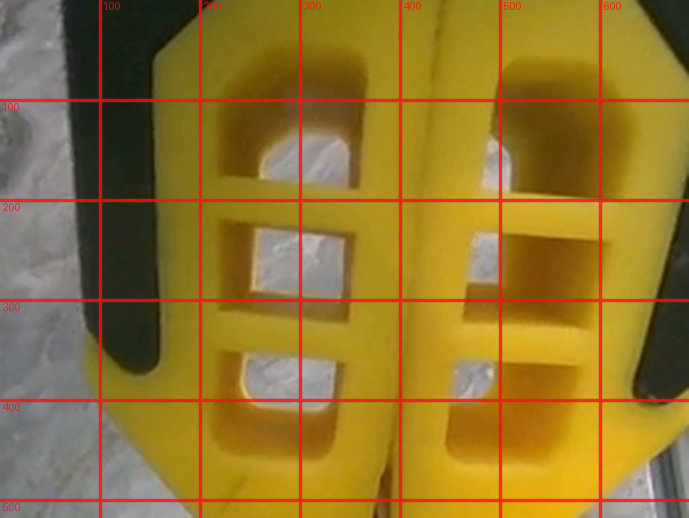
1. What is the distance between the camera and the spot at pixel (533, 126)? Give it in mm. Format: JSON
{"estimate_mm": 84}
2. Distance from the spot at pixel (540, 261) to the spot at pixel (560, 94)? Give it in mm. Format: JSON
{"estimate_mm": 15}
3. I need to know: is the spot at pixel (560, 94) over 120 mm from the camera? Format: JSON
{"estimate": false}
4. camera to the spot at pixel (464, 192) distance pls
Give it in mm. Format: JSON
{"estimate_mm": 72}
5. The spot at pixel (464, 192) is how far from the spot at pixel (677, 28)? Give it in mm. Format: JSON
{"estimate_mm": 19}
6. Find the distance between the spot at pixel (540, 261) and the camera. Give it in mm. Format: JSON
{"estimate_mm": 83}
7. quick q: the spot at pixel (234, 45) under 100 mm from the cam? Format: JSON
{"estimate": true}
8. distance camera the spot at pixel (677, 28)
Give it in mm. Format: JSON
{"estimate_mm": 68}
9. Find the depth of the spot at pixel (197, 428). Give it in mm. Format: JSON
{"estimate_mm": 79}
